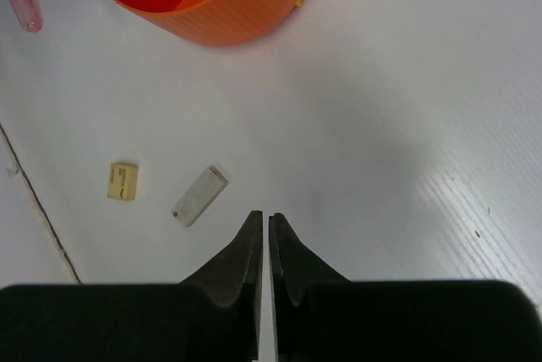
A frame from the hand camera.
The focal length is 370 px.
1. Is the claim 'the tan block at (124, 181) is not on the left side of the photo' correct?
1: yes 2: no
2
2. If we cropped this photo down to only its left half, would the tan block at (124, 181) still be in it?
1: no 2: yes
2
